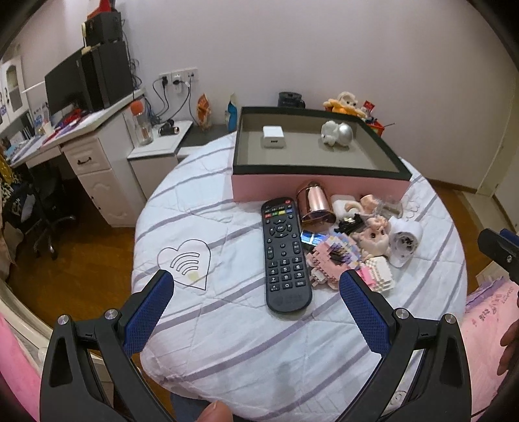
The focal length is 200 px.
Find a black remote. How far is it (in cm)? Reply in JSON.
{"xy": [284, 256], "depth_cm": 20.5}
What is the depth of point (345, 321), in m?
0.165
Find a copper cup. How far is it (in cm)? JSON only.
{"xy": [316, 208], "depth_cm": 22.4}
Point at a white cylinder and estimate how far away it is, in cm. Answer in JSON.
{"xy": [405, 242], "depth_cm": 19.4}
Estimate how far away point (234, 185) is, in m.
0.257
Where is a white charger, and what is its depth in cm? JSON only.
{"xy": [273, 137], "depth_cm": 35.6}
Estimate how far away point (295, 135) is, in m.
0.408
